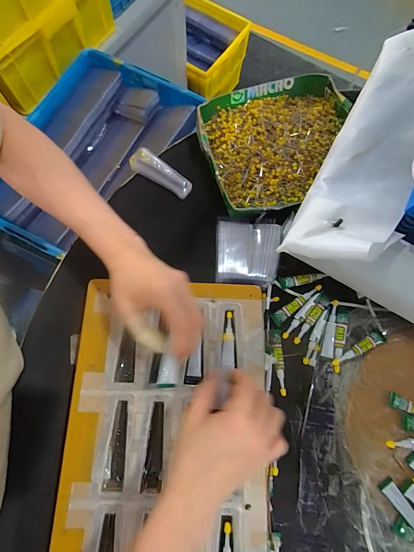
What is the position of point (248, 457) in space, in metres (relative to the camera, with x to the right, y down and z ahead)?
(0.036, 0.157, 0.248)

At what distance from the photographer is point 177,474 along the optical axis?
242 mm

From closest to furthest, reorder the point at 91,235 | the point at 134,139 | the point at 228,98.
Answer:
the point at 91,235 → the point at 228,98 → the point at 134,139

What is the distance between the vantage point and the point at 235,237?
0.429 meters

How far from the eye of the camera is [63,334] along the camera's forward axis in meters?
0.400

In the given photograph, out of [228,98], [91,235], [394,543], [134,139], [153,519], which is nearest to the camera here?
[153,519]

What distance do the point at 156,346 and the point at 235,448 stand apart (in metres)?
0.115

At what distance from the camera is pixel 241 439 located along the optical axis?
0.795 ft

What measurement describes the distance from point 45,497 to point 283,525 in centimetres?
27.8

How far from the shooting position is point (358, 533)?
34.7cm

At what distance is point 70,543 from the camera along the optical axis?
11.73 inches

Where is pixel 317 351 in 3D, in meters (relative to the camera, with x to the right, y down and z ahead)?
(0.153, 0.105, 0.399)

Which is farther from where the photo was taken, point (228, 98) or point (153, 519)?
point (228, 98)

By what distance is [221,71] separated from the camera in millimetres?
1300

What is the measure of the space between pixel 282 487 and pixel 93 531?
219mm

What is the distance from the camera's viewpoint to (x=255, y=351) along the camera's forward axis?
36.1cm

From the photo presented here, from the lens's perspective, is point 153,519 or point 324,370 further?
point 324,370

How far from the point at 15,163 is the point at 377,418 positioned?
1.758ft

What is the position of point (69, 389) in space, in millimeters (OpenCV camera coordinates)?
(-174, 144, 365)

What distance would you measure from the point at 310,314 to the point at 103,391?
288 mm

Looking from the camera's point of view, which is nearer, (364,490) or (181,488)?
(181,488)

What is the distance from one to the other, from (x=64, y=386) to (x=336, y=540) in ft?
1.253

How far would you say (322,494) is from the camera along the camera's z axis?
0.359 meters
